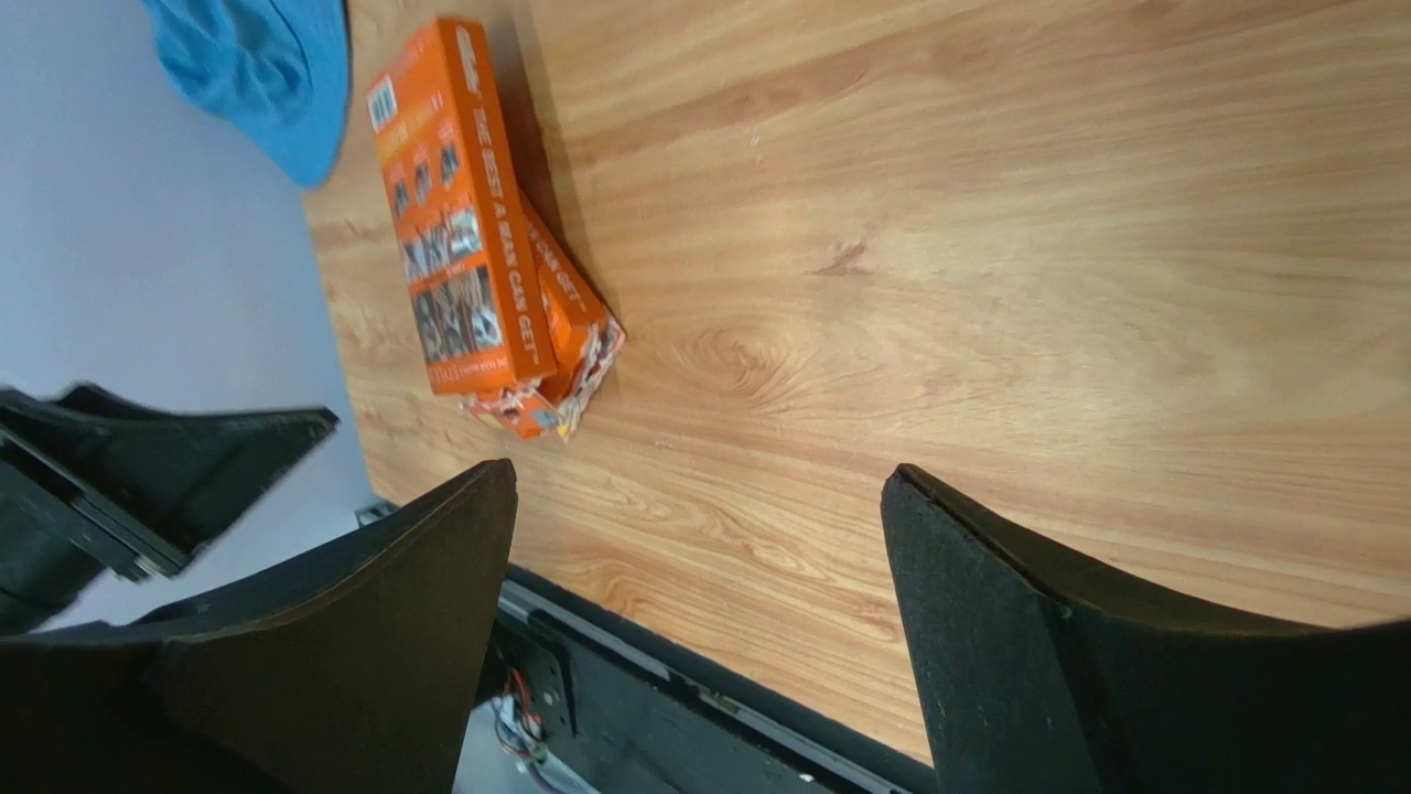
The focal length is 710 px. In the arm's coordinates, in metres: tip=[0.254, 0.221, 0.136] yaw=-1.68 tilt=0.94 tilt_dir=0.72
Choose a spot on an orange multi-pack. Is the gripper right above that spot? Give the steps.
Orange multi-pack: pixel (433, 97)
Going straight down, the gripper lands at: (969, 364)
Error right in the picture ≈ -0.251 m
Error up in the picture ≈ 0.097 m
Picture right, in the arm's axes = (cos(yaw), sin(yaw)) = (cos(-1.68), sin(-1.68)) = (-0.109, -0.994)
Picture up, in the arm's axes = (-sin(yaw), cos(yaw)) = (0.994, -0.109)
Move = error right × picture right + error up × picture up = -0.251 × (-0.109, -0.994) + 0.097 × (0.994, -0.109) = (0.124, 0.239) m
Goal = tip + move = (0.254, 0.221) + (0.124, 0.239) = (0.378, 0.460) m
Length of the move = √(0.124² + 0.239²) = 0.269 m
Lined up (within 0.02 m)? 0.269 ≥ 0.02, so no
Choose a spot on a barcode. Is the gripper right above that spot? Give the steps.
Barcode: pixel (379, 100)
Going straight down, the gripper lands at: (969, 364)
Error right in the picture ≈ -0.315 m
Error up in the picture ≈ 0.101 m
Picture right, in the arm's axes = (cos(yaw), sin(yaw)) = (cos(-1.68), sin(-1.68)) = (-0.109, -0.994)
Picture up, in the arm's axes = (-sin(yaw), cos(yaw)) = (0.994, -0.109)
Move = error right × picture right + error up × picture up = -0.315 × (-0.109, -0.994) + 0.101 × (0.994, -0.109) = (0.135, 0.302) m
Goal = tip + move = (0.254, 0.221) + (0.135, 0.302) = (0.389, 0.523) m
Length of the move = √(0.135² + 0.302²) = 0.331 m
Lined up (within 0.02 m)? 0.331 ≥ 0.02, so no
